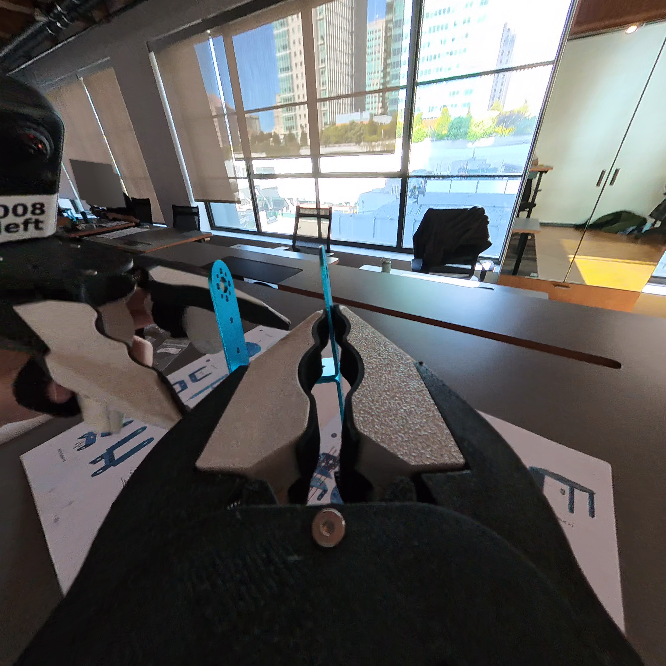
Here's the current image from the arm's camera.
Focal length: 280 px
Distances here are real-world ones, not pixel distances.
Going straight from the spot at pixel (297, 67) to the spot at pixel (55, 69) covers four hundred ninety centimetres.
How much farther the spot at pixel (55, 69) is than the spot at pixel (52, 256) from the camera: four hundred sixty-six centimetres.
The spot at pixel (126, 346) is at a depth of thirteen centimetres.
From where the picture was taken, the spot at pixel (515, 279) is about two hundred fifty centimetres away.
The depth of the spot at pixel (215, 458) is seven centimetres.
Of the spot at pixel (297, 67) and the spot at pixel (650, 111), the one in front from the camera's view is the spot at pixel (650, 111).
